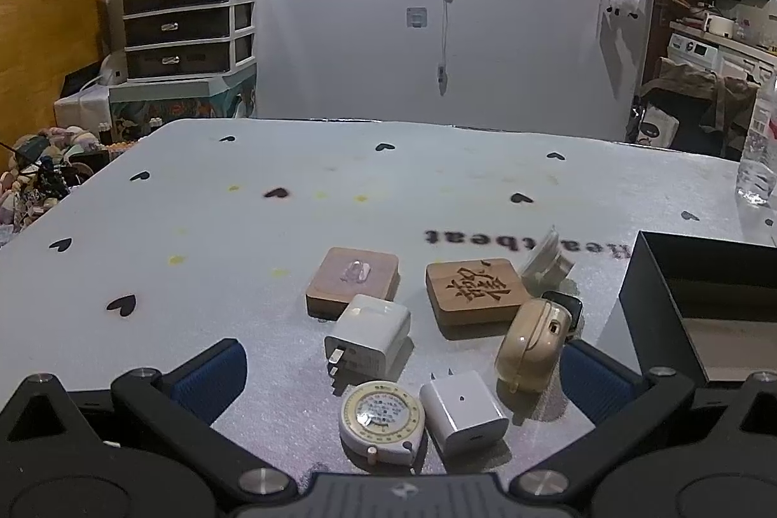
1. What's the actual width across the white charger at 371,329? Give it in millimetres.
49
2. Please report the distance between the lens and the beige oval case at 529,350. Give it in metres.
0.29
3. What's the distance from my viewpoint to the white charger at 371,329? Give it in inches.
12
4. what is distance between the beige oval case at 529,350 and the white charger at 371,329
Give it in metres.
0.11
